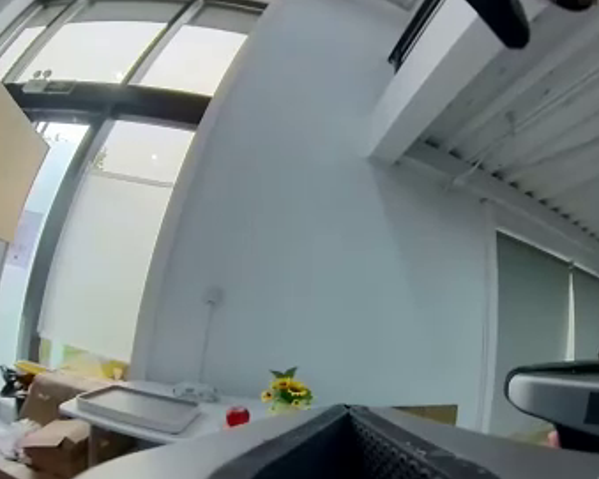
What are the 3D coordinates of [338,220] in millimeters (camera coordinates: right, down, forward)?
(240, -124, 1660)

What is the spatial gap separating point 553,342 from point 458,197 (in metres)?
1.973

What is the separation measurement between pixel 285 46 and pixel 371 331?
234.9 cm

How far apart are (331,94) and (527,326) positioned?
271.9cm

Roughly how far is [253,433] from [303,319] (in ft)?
4.639

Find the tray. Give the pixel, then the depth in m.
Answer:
(136,409), 0.735 m

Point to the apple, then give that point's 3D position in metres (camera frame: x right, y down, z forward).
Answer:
(235, 416), at (-0.222, 0.558, 0.744)

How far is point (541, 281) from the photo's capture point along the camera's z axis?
208.6cm

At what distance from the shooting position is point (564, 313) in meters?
2.056

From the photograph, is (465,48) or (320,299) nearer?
(465,48)

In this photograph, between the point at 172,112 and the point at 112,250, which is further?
the point at 172,112

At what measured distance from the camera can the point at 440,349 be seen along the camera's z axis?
4.962 feet

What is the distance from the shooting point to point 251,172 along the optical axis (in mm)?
1658

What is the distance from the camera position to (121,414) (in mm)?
647

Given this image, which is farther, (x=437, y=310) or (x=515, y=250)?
(x=515, y=250)

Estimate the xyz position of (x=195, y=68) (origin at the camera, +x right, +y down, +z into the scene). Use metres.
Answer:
(-0.979, -1.582, 2.270)

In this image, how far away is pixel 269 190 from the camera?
1640 mm

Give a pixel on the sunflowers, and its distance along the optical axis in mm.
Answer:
(288, 389), 921 mm

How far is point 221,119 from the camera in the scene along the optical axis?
1.745 m

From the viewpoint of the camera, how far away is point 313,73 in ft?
6.687
